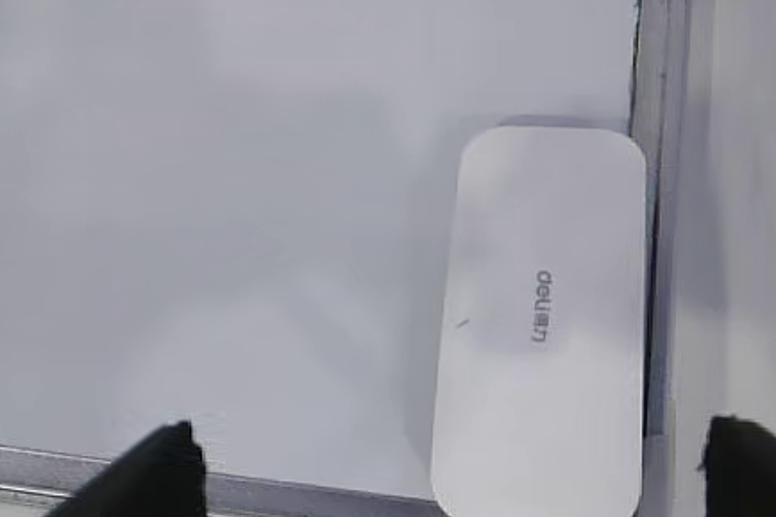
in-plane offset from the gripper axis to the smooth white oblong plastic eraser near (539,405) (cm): 2.9 to the right, 6.7 down
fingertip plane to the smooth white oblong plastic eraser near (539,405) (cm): 12.5
